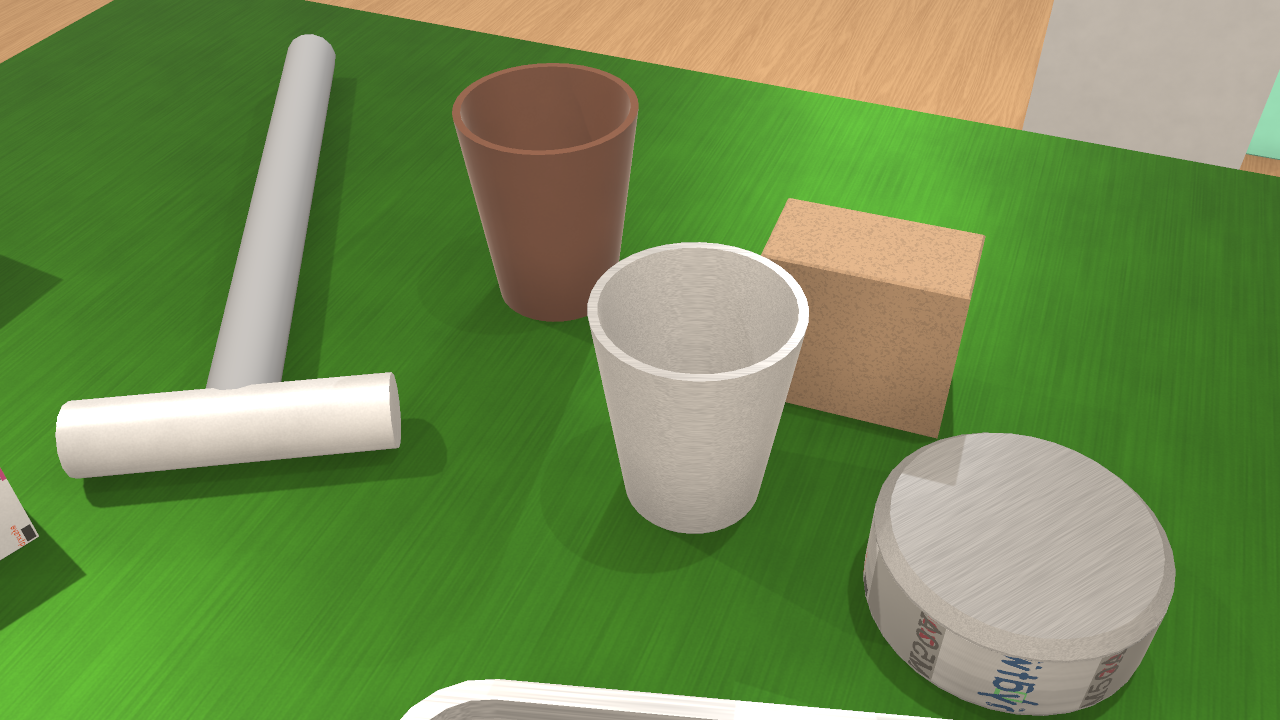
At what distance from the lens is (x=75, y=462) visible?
37.5cm

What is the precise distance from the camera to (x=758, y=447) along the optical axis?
345mm

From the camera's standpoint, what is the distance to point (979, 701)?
0.315 metres

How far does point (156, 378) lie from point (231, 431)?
7.2cm

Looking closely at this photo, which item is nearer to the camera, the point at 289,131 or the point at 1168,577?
the point at 1168,577

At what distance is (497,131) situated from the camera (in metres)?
0.443

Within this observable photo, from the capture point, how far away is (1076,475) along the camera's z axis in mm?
340

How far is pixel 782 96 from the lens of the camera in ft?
1.937

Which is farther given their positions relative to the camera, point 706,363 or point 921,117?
point 921,117

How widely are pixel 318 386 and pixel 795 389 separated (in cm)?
16.9

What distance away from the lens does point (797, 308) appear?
335 mm

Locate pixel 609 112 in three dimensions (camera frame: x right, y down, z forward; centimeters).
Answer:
(-1.2, -9.7, 43.7)

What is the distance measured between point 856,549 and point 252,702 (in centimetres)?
19.1

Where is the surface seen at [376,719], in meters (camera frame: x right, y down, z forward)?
(-0.075, 0.103, 0.319)

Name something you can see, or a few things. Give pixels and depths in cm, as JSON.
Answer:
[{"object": "hammer", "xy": [249, 335], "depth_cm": 40.7}]

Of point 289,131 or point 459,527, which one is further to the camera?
point 289,131

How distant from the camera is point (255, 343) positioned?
1.331 ft

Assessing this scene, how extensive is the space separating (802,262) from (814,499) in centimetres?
8.0
